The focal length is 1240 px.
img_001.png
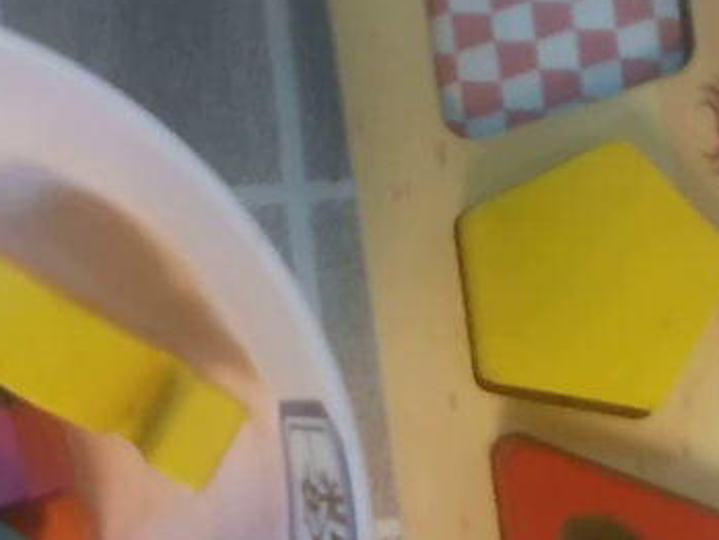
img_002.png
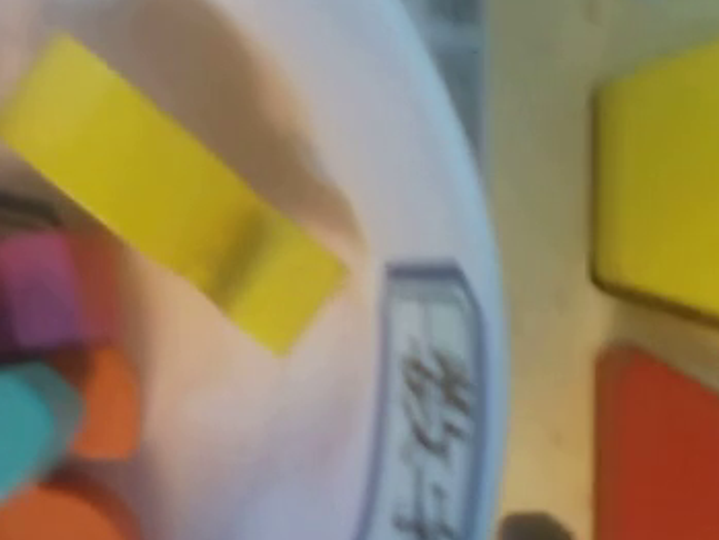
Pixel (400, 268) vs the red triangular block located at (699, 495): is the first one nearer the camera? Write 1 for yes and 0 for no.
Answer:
1
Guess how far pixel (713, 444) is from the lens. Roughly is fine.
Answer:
15cm
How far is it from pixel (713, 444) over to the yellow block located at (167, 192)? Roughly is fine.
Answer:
7cm
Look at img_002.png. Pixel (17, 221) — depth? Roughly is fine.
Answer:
15cm
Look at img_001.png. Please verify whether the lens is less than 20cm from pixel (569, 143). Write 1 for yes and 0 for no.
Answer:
1
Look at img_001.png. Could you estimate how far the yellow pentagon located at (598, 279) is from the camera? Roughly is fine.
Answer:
17cm
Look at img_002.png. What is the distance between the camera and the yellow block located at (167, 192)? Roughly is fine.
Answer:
13cm
